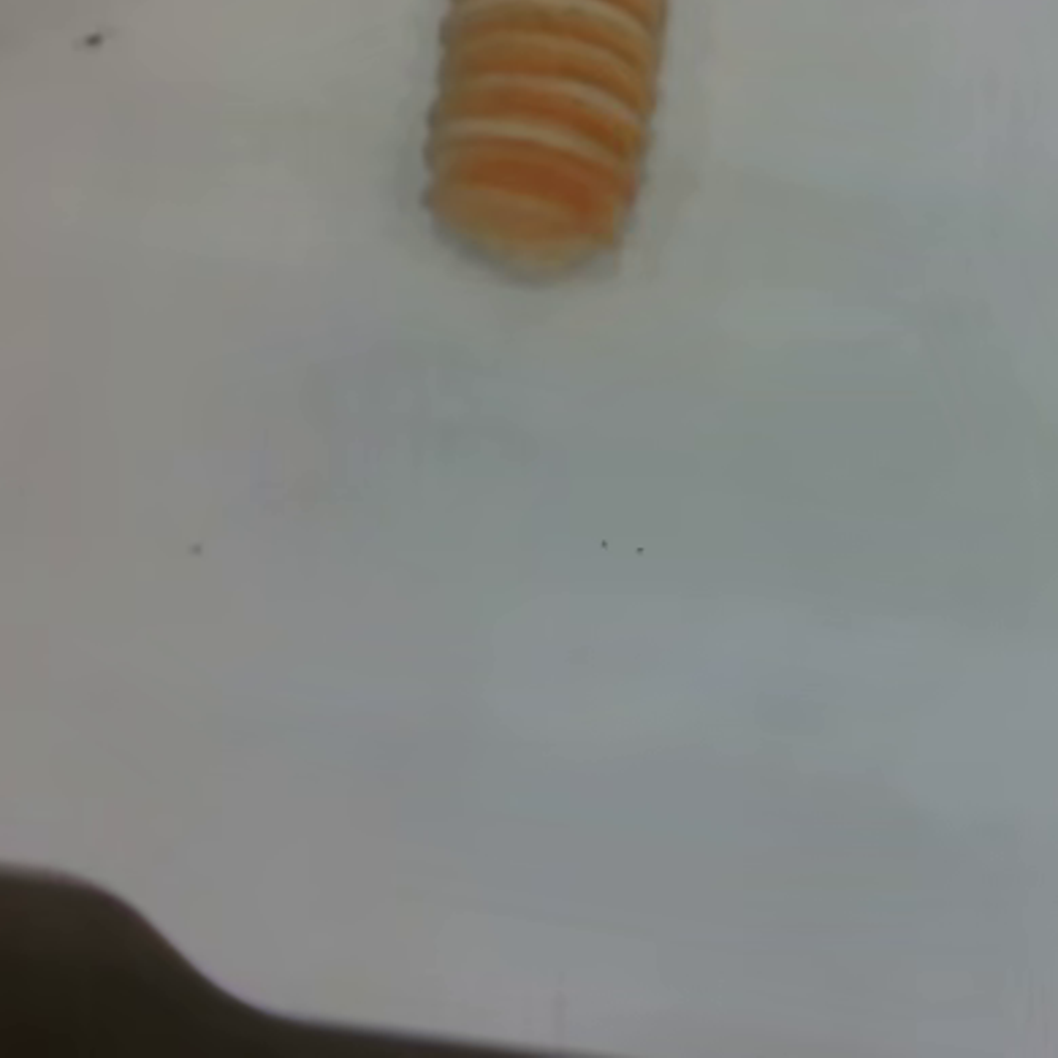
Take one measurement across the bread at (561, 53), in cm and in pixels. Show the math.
True size ≈ 6.4 cm
Edges: (441, 36), (659, 67)
Size in the image = √((659 − 441)² + (67 − 36)²) = 220 px
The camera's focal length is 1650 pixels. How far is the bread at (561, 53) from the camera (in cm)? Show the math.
Depth = focal length × true size ÷ size in the image = 1650 × 6.4 ÷ 220 = 48.0 cm
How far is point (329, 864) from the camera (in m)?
0.405
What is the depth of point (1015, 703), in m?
0.433
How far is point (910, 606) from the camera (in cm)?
44.4
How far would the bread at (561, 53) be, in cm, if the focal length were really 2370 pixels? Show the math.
Depth = focal length × true size ÷ size in the image = 2370 × 6.4 ÷ 220 = 68.9 cm
